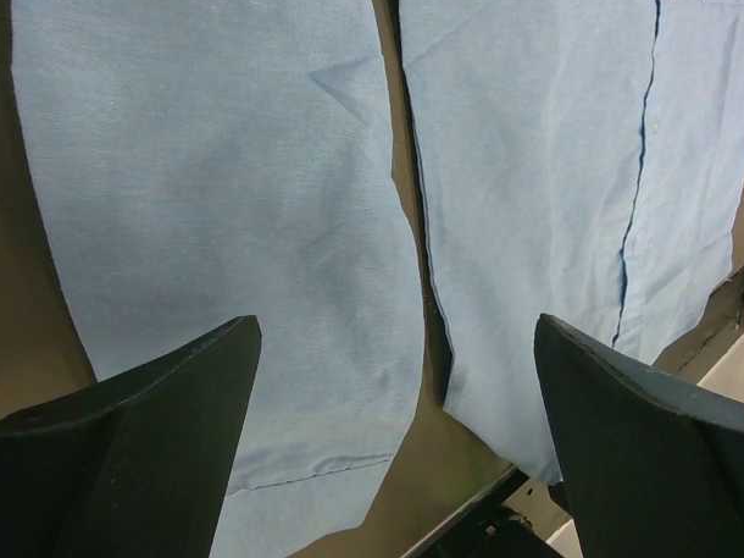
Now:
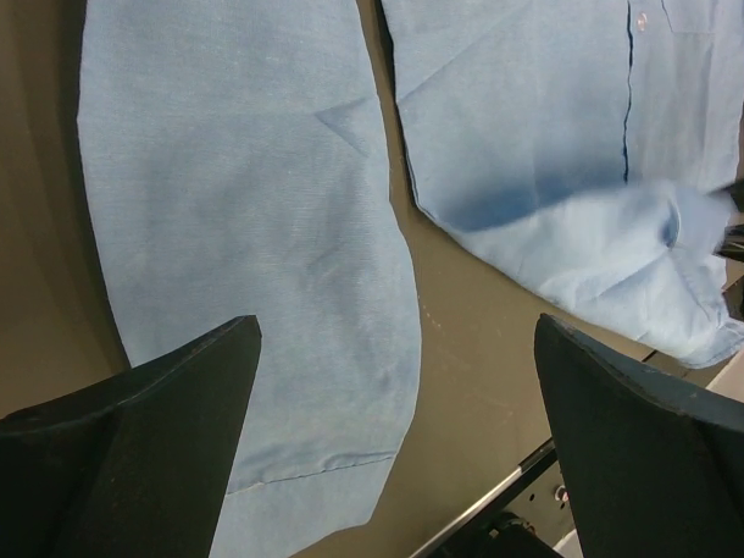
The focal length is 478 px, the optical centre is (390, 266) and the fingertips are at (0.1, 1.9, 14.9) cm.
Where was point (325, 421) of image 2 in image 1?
[316, 423]
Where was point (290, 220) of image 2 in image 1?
[279, 199]
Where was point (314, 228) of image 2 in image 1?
[306, 209]
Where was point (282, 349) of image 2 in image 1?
[268, 346]
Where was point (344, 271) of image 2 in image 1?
[340, 258]
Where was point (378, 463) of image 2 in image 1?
[374, 466]
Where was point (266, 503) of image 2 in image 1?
[251, 511]
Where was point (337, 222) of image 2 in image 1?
[333, 202]
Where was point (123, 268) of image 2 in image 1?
[79, 252]
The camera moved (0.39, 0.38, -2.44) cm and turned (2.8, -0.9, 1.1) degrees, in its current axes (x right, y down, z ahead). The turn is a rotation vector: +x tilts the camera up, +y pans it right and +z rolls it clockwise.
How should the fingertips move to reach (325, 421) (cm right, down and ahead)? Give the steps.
Same point in image 1: (316, 423)
Lens distortion: small
Corrected for the turn = (316, 423) rotated by (-2.8, 0.9, -1.1) degrees = (326, 450)
Shift in y = 450 - 421 = 29 px
Pixels from centre = 450 - 266 = 184 px
Depth = (focal length * move down - pixels from centre * move ahead) / shift = (478 * 0.38 - 184 * (-2.44)) / 29 = (181.64 - (-448.96)) / 29 = 630.6 / 29 = 21.7 cm
Right of the camera = (x - centre x) * depth / focal length = (325 - 390) * 21.7 / 478 = -3.0 cm
Down from the camera = (y - centre y) * depth / focal length = (421 - 266) * 21.7 / 478 = 7.0 cm
Offset = (right, down, depth) - fingertips = (-3.0, 7.0, 21.7) - (0.1, 1.9, 14.9) = (-3.1, 5.1, 6.8) cm
Between the fingers? no
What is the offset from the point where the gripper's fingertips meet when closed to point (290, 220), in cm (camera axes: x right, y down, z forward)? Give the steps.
Same point in image 1: (279, 199)
Lens distortion: small
Corrected for the turn = (279, 199) rotated by (-2.8, 0.9, -1.1) degrees = (286, 225)
Shift in y = 225 - 220 = 5 px, too small to triangulate
Estimated depth ~ 18.8 cm
Right of the camera = (x - centre x) * depth / focal length = (290 - 390) * 18.8 / 478 = -3.9 cm
Down from the camera = (y - centre y) * depth / focal length = (220 - 266) * 18.8 / 478 = -1.8 cm
Offset = (right, down, depth) - fingertips = (-3.9, -1.8, 18.8) - (0.1, 1.9, 14.9) = (-4.0, -3.7, 3.9) cm
Between the fingers? no
